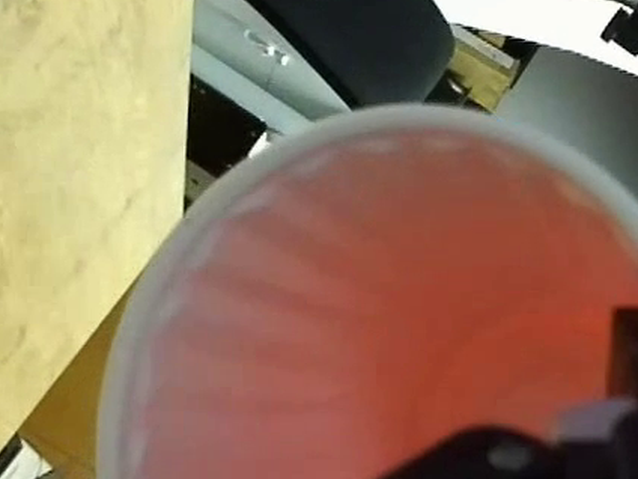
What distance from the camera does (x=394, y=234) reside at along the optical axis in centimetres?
18.2

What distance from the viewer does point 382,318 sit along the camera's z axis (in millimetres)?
196

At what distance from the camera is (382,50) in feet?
5.420

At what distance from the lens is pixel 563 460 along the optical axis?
0.407ft

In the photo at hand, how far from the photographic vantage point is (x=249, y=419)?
0.185 m

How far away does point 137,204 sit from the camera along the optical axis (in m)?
0.838

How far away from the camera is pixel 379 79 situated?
1655 mm

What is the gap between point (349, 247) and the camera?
7.16 inches

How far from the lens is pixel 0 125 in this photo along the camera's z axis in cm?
54.6
